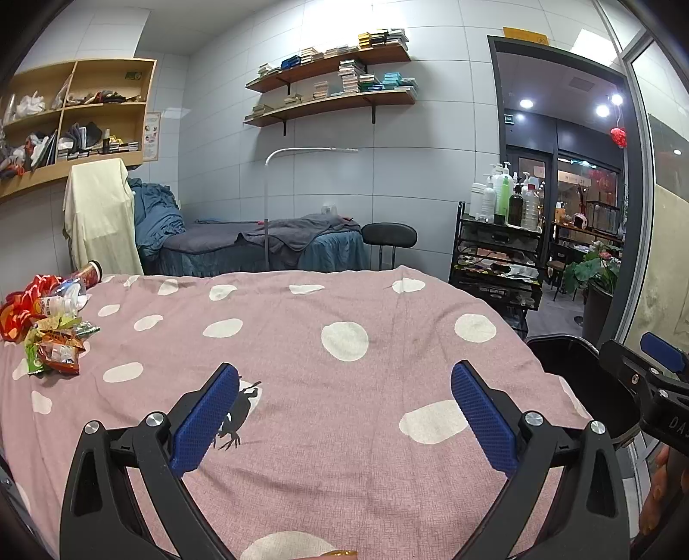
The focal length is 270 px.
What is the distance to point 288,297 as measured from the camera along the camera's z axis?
482 millimetres

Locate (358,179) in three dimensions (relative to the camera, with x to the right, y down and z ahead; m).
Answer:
(0.079, -0.670, 1.522)

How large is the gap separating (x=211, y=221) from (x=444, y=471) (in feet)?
8.383

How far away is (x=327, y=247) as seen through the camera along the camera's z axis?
3.699ft

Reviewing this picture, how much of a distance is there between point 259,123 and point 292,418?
2031 millimetres

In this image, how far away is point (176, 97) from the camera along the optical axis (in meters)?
2.011

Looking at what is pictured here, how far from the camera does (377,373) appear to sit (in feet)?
1.053

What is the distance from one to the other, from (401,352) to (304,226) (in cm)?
90.4

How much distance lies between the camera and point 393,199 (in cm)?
146.4

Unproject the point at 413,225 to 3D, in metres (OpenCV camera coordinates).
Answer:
(0.391, -0.365, 1.458)

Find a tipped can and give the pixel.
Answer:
(88,274)

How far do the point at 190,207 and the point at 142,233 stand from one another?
3.398 ft

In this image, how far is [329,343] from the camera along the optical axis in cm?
36.0

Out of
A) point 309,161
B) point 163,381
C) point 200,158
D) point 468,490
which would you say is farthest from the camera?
point 200,158

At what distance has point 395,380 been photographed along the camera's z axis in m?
0.307

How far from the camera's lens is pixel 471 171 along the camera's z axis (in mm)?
1208

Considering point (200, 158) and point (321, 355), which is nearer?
point (321, 355)

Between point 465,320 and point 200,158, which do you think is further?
point 200,158
